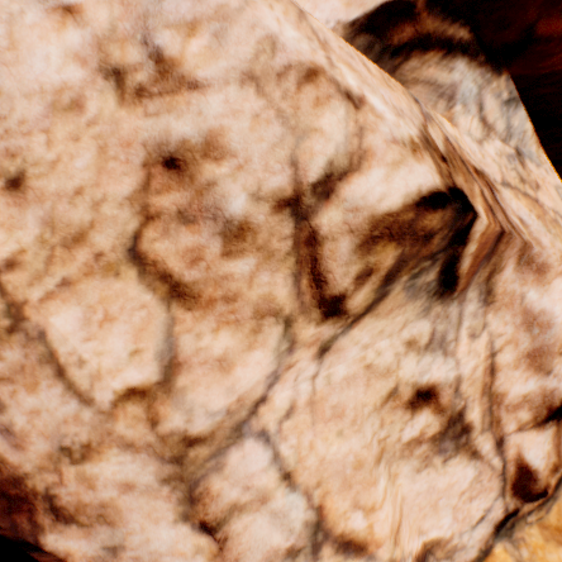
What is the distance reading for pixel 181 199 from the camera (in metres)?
3.41

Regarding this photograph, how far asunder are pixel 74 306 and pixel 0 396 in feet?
4.07

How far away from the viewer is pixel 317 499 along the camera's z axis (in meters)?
4.41

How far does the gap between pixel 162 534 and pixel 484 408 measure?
3940mm

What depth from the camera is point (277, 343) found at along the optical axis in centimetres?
377

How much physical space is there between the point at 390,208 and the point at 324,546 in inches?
142

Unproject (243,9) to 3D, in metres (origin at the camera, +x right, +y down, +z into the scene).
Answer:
(-0.30, -2.23, 3.17)

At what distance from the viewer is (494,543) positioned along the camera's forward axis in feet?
19.6

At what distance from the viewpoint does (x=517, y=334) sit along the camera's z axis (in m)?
5.04

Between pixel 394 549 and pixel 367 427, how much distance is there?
146 cm

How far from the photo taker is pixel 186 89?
127 inches

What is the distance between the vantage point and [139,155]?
3302 millimetres

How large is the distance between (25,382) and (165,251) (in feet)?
5.87

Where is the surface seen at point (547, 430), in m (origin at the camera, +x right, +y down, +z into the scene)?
(3.77, 2.10, 5.69)

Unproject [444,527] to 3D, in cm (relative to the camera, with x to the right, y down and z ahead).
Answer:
(222, 327, 559)

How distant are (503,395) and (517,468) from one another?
52.2 inches

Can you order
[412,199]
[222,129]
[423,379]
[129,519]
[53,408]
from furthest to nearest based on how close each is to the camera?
[423,379] → [129,519] → [53,408] → [412,199] → [222,129]

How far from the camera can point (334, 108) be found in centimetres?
334

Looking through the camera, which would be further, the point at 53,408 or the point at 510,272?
the point at 510,272

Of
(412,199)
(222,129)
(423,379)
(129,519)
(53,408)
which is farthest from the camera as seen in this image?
(423,379)

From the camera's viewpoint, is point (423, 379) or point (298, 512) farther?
point (423, 379)

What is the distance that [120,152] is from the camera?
3.29 m

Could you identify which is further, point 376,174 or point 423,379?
point 423,379
